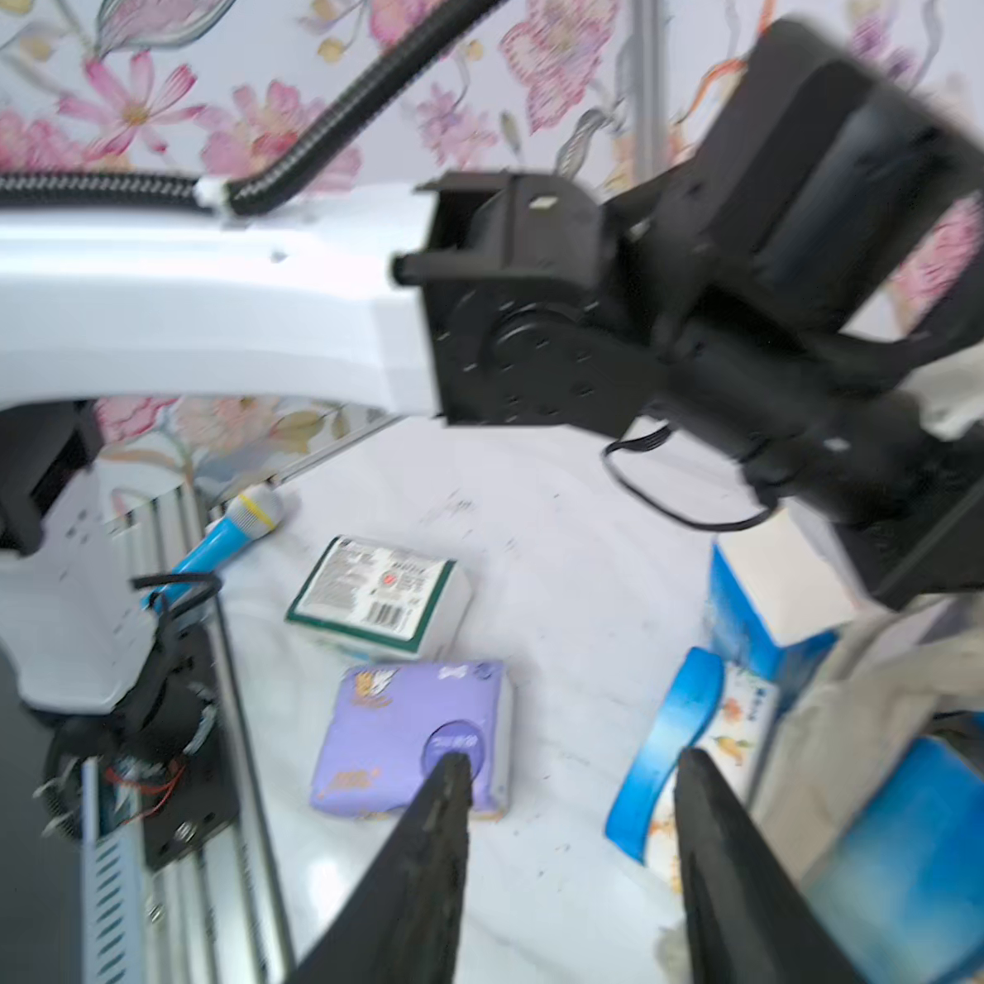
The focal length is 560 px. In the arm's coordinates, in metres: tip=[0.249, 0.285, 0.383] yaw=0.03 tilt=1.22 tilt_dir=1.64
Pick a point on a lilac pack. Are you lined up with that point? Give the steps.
Lilac pack: pixel (415, 713)
Going straight down, the gripper lands at: (637, 965)
Error right in the image ≈ -0.158 m
Error up in the image ≈ 0.135 m
Image right, in the arm's axes = (cos(yaw), sin(yaw)) = (cos(0.03), sin(0.03)) = (1.000, 0.030)
Image up, in the arm's axes = (-sin(yaw), cos(yaw)) = (-0.030, 1.000)
Move = error right · image right + error up · image up = -0.158 · (1.000, 0.030) + 0.135 · (-0.030, 1.000) = (-0.162, 0.130) m
Goal = tip + move = (0.249, 0.285) + (-0.162, 0.130) = (0.087, 0.415) m
Length of the move = √((-0.162)² + 0.130²) = 0.208 m
Lined up (within 0.02 m)? 0.208 ≥ 0.02, so no
